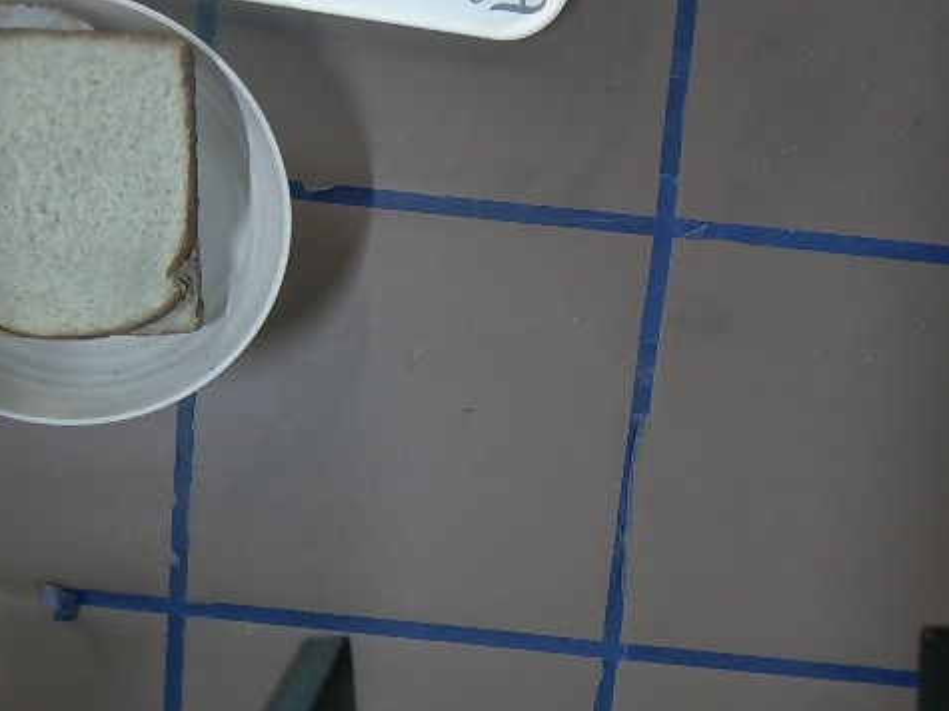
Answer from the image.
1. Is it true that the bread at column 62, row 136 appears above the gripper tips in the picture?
Yep.
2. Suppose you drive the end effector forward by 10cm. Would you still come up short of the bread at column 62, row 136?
Yep.
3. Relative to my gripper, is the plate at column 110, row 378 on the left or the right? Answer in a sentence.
To reach the plate at column 110, row 378, the hand has to go left.
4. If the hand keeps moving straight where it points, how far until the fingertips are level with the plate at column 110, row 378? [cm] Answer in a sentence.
Moving straight along its axis, the tool tip reaches the level of the plate at column 110, row 378 after 33cm.
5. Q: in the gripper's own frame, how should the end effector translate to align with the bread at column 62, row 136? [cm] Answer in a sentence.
The planar move that aligns the end effector with the bread at column 62, row 136 is 25cm to the left and 12cm up.
